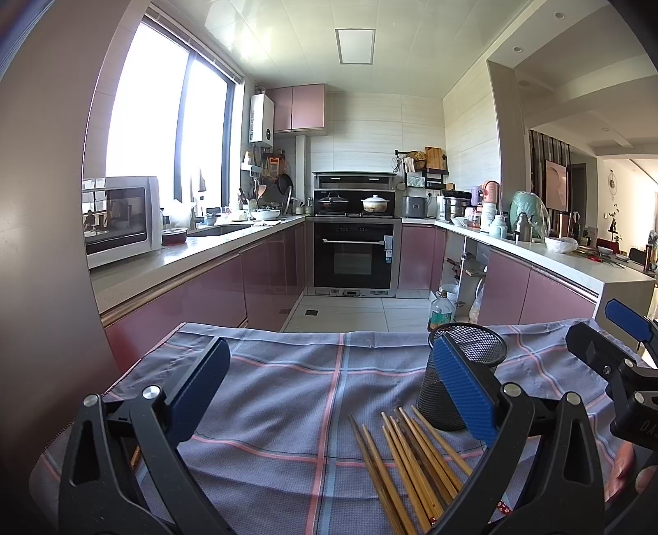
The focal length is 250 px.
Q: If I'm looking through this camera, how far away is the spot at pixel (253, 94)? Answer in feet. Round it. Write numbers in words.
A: seven feet
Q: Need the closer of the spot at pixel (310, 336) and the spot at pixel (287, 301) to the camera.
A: the spot at pixel (310, 336)
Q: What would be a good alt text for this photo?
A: Robot grippers reach over a cloth-covered table with chopsticks and a black mesh holder in a kitchen with glossy mauve cabinets.
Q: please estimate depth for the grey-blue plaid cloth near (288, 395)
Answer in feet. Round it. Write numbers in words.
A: one foot
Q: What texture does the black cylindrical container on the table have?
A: It has a mesh texture full of tiny holes.
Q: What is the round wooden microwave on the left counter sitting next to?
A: The microwave on the left counter isn't round or wooden; it is a boxy silver-white one, and it sits next to the window.
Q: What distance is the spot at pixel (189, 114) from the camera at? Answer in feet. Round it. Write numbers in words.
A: five feet
